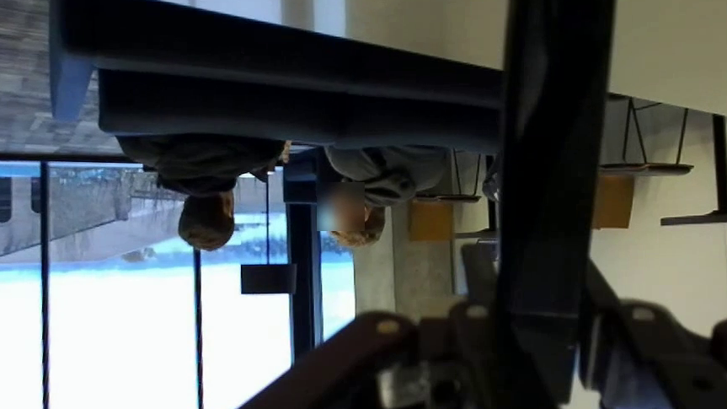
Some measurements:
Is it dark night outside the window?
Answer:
No, it is bright outside.
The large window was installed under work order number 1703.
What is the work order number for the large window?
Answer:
Work order 1703.
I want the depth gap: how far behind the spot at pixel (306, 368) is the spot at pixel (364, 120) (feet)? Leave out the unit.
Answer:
6.7
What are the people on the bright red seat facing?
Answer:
The seat is dark, not bright red.
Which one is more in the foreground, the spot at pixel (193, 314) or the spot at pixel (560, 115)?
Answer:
spot at pixel (560, 115)
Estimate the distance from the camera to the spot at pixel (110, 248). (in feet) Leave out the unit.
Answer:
20.2
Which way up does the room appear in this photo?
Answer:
The room appears upside down.
